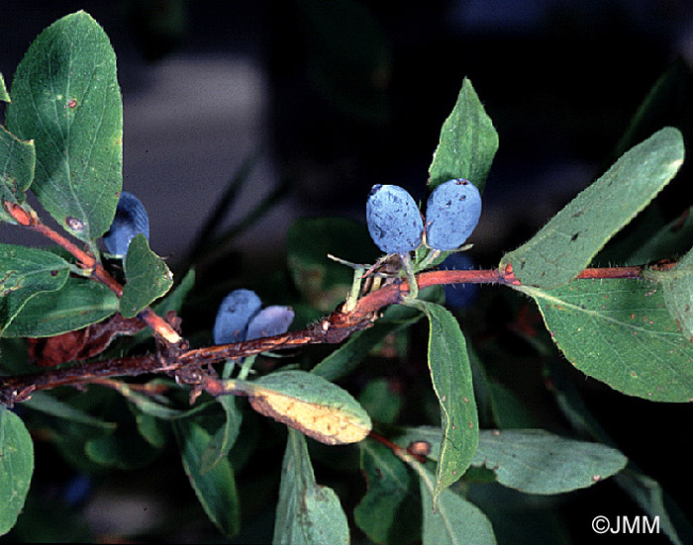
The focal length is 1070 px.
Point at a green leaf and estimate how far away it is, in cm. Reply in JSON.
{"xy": [71, 124], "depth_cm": 16.5}
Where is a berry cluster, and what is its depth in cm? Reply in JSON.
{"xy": [409, 222], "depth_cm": 15.4}
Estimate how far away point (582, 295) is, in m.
0.16
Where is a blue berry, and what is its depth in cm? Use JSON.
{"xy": [393, 219], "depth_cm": 15.3}
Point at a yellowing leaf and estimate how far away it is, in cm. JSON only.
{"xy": [311, 407], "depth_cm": 17.6}
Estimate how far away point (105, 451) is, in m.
0.24
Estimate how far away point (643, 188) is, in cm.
13.6
